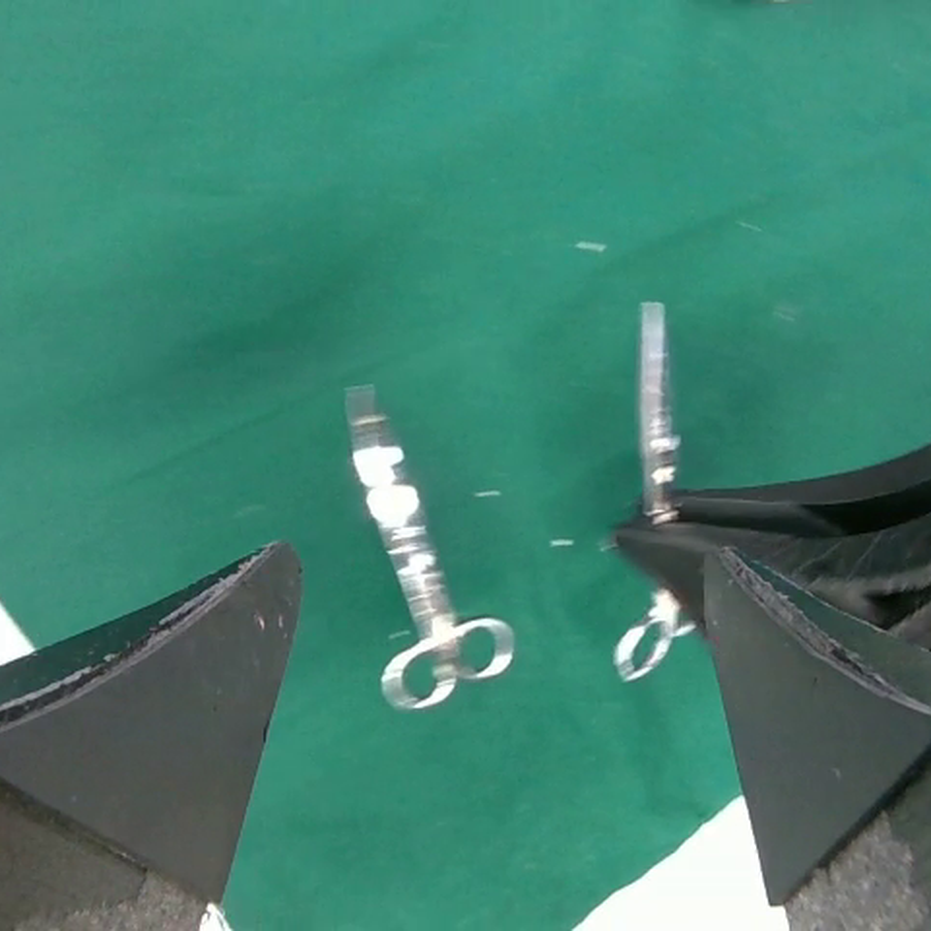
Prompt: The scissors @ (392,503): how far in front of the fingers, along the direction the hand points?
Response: 96 millimeters.

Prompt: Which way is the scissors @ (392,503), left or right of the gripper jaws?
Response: Left.

